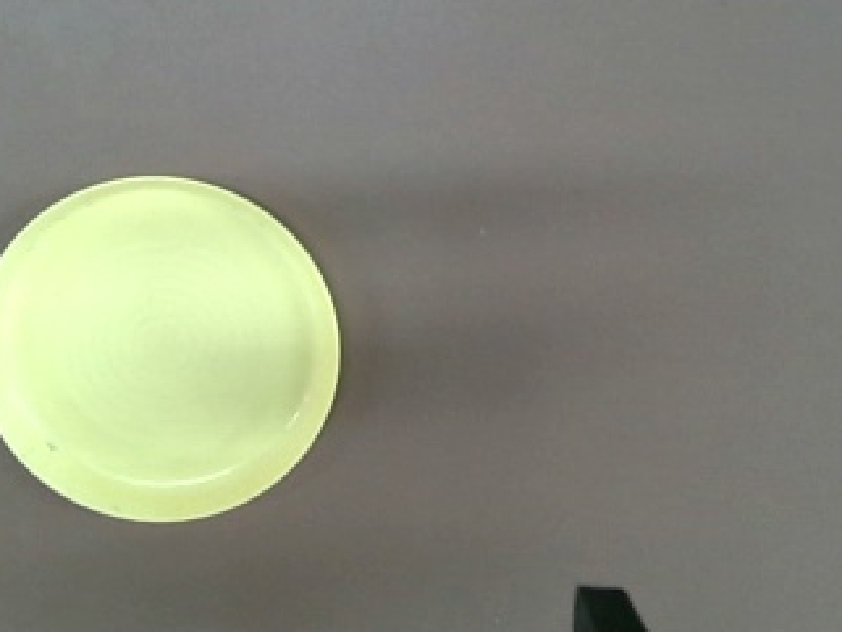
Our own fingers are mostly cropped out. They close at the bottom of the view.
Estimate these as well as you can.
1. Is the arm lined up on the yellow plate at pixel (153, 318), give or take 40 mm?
no
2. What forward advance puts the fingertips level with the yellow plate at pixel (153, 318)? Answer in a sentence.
Counting only the direction the gripper points, the yellow plate at pixel (153, 318) is ahead of the jaw tips by 36.7 cm.
